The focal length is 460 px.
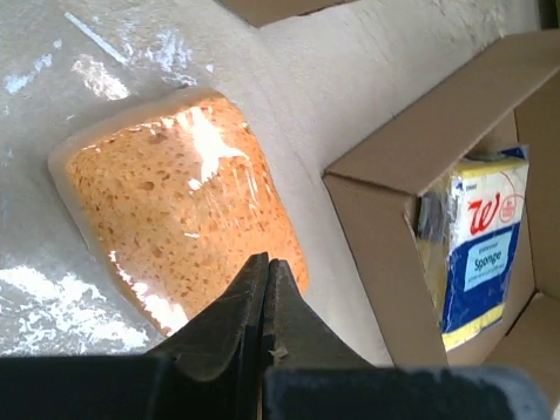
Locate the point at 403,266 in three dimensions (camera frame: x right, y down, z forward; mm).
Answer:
(63, 29, 234)

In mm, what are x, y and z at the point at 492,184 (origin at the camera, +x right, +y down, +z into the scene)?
(133, -16, 281)

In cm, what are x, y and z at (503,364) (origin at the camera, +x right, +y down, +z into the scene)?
(19.3, 13.3, 39.2)

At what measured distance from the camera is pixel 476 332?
314 millimetres

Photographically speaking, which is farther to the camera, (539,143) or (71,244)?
(539,143)

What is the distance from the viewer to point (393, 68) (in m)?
0.26

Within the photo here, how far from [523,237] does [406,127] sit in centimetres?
21.6

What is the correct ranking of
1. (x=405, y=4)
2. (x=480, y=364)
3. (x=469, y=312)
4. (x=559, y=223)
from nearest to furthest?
1. (x=405, y=4)
2. (x=469, y=312)
3. (x=559, y=223)
4. (x=480, y=364)

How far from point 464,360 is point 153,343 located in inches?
10.81

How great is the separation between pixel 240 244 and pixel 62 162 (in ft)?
0.24

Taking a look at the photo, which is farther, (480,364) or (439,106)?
(480,364)

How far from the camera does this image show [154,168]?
15.9 centimetres

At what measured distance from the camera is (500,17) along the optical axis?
30.4 cm

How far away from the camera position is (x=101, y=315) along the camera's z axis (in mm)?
197

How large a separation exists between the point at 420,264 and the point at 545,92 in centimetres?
18.4

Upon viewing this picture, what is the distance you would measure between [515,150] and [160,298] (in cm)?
25.9

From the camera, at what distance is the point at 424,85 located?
0.28m

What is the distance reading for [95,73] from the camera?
0.17 metres

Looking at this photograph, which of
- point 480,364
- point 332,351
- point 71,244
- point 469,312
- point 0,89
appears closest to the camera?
point 332,351

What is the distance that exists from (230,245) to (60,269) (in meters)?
0.07

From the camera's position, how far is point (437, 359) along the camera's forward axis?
0.26m

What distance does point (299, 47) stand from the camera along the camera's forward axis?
21.9cm

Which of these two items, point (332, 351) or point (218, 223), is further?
point (218, 223)
